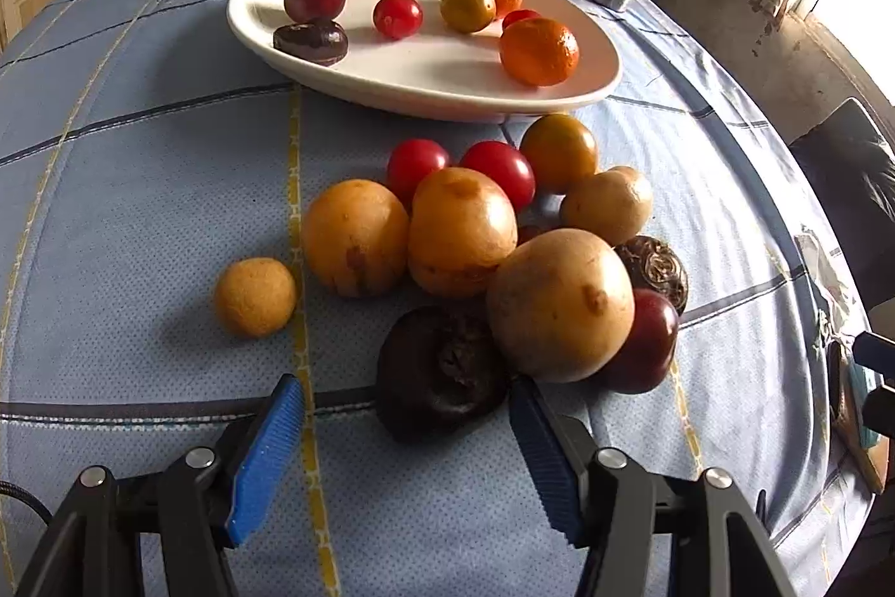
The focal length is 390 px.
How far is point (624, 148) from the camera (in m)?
0.206
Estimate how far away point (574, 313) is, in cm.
9.3
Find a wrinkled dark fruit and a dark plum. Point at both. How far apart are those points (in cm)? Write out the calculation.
Wrinkled dark fruit: at (441, 373), depth ≈ 11.4 cm
Dark plum: at (646, 342), depth ≈ 11.3 cm
Gap across the image ≈ 7.1 cm
Depth gap = 11.4 − 11.3 = 0.1 cm
Distance = √(gap across the image² + depth gap²) = √(7.1² + 0.1²) = 7.1 cm
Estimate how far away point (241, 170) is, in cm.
16.0
